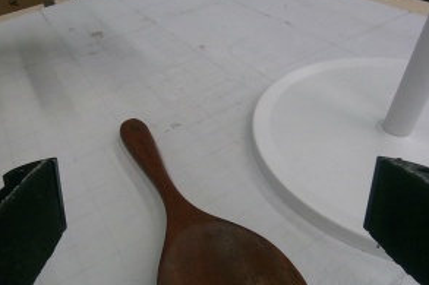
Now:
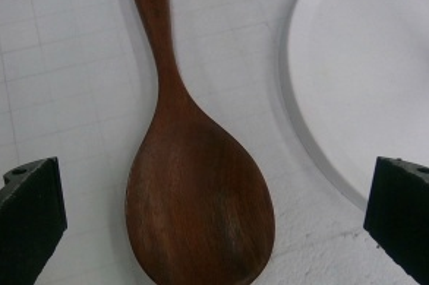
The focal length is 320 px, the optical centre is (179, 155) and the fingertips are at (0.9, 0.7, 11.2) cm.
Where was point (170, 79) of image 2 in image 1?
[172, 197]
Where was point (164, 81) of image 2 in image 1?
[168, 200]
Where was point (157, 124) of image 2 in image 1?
[170, 236]
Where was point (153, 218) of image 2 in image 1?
out of view
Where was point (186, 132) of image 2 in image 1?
[199, 234]
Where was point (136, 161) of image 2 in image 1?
[160, 273]
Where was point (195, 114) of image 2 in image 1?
[202, 217]
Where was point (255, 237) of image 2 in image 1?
out of view
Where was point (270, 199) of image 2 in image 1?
[296, 270]
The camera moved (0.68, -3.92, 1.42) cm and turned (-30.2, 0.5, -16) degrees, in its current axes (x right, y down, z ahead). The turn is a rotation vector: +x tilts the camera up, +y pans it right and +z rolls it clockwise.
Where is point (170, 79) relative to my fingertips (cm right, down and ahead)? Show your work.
Same point in image 1: (172, 197)
Lens distortion: small
Corrected for the turn = (172, 197) rotated by (30.2, -0.5, 16) degrees = (182, 19)
Shift in y = 19 - 79 = -60 px
Pixels from centre = 19 - 155 = -136 px
Depth = (focal length · move down - pixels from centre · move ahead) / shift = (320 · (-3.92) - (-136) · 1.42) / (-60) = (-1254.4 - (-193.12)) / (-60) = -1061.28 / (-60) = 17.7 cm
Right of the camera = (x - centre x) · depth / focal length = (170 - 179) · 17.7 / 320 = -0.5 cm
Down from the camera = (y - centre y) · depth / focal length = (79 - 155) · 17.7 / 320 = -4.2 cm
From the fingertips = (right, down, depth) - fingertips = (-0.5, -4.2, 17.7) - (0.9, 0.7, 11.2) = (-1.4, -4.9, 6.5) cm
Between the fingers? no
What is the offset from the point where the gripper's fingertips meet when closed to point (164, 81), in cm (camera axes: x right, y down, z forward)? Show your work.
Same point in image 1: (168, 200)
Lens distortion: small
Corrected for the turn = (168, 200) rotated by (30.2, -0.5, 16) degrees = (177, 21)
Shift in y = 21 - 81 = -60 px
Pixels from centre = 21 - 155 = -134 px
Depth = (focal length · move down - pixels from centre · move ahead) / shift = (320 · (-3.92) - (-134) · 1.42) / (-60) = (-1254.4 - (-190.28)) / (-60) = -1064.12 / (-60) = 17.7 cm
Right of the camera = (x - centre x) · depth / focal length = (164 - 179) · 17.7 / 320 = -0.8 cm
Down from the camera = (y - centre y) · depth / focal length = (81 - 155) · 17.7 / 320 = -4.1 cm
From the fingertips = (right, down, depth) - fingertips = (-0.8, -4.1, 17.7) - (0.9, 0.7, 11.2) = (-1.7, -4.8, 6.5) cm
Between the fingers? no
